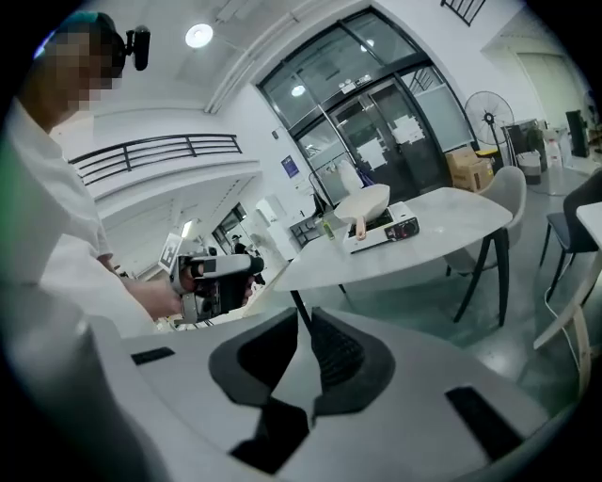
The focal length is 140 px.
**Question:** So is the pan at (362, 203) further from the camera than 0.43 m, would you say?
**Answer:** yes

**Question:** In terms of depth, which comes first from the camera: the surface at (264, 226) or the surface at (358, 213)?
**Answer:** the surface at (358, 213)

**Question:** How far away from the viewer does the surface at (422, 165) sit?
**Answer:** roughly 2.08 m

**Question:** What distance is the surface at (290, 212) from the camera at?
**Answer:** roughly 3.53 m

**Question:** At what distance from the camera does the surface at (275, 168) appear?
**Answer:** roughly 3.14 m

